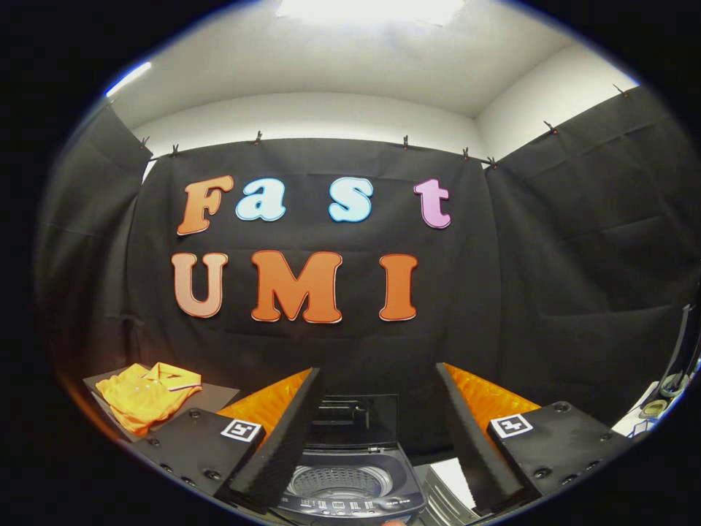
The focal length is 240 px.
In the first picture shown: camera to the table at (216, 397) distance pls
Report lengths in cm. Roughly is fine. 44
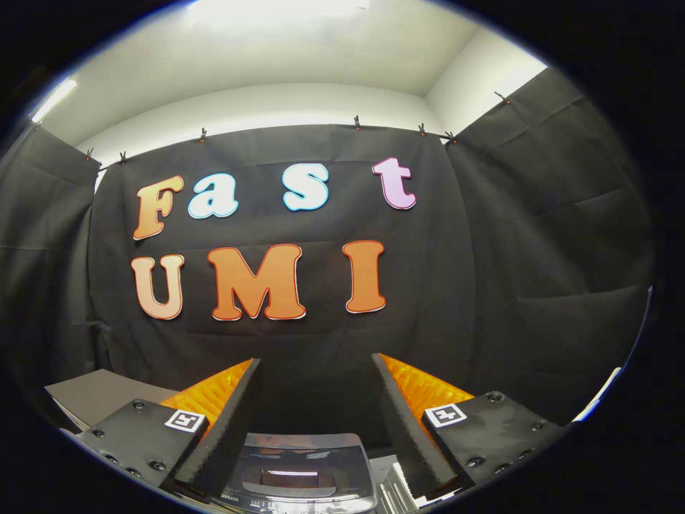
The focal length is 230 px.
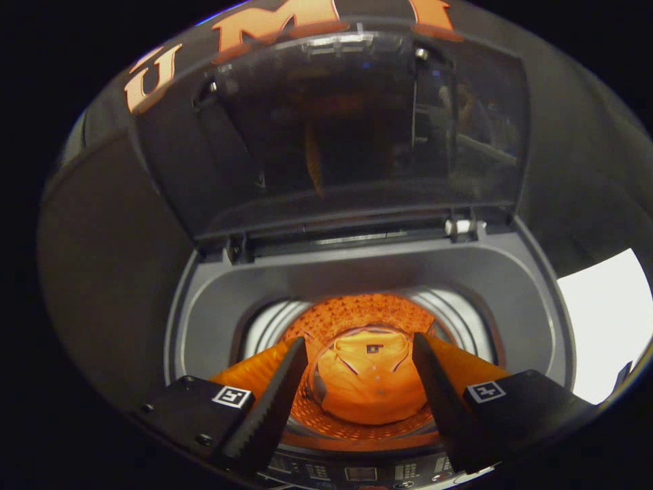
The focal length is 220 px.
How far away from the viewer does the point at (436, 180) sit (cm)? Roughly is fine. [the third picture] 20
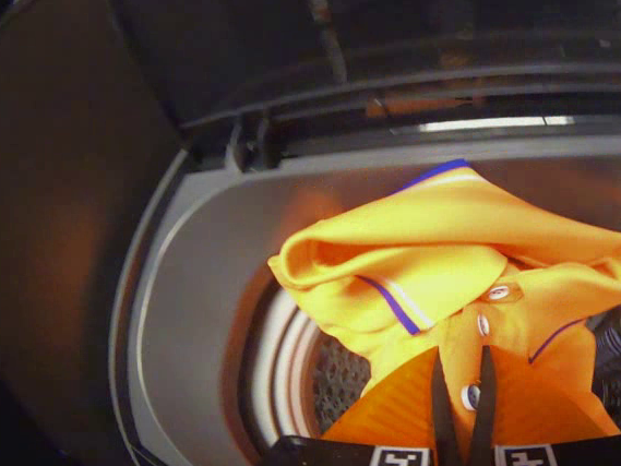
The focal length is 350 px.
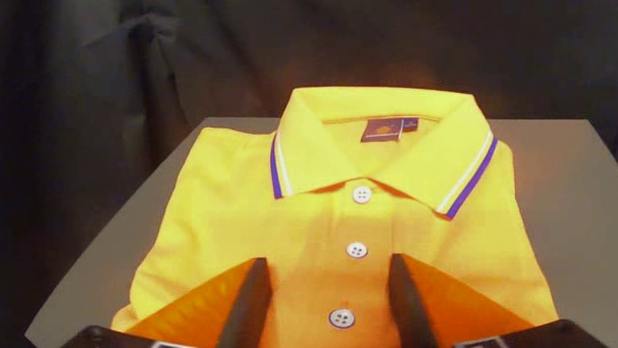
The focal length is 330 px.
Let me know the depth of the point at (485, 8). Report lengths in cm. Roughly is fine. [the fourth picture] 12
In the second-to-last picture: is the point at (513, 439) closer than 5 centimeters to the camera No
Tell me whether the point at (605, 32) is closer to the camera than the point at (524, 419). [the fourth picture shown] No
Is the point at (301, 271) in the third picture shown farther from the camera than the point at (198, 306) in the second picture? No
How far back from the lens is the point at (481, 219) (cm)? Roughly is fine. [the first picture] 110
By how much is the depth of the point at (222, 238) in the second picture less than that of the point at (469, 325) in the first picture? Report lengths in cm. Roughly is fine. 15
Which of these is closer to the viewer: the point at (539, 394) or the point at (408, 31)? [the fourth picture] point at (539, 394)
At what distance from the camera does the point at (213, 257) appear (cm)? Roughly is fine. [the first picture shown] 91
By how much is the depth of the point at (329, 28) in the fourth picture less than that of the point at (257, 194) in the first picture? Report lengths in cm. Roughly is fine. 84
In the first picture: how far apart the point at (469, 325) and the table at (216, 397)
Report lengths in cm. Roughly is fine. 109
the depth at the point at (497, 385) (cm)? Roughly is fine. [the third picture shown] 5
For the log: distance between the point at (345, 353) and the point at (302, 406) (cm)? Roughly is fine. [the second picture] 35
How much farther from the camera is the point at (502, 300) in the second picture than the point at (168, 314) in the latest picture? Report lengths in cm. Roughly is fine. 71
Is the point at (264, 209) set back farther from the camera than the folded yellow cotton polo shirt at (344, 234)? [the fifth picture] Yes
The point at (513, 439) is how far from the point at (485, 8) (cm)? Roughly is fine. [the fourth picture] 20
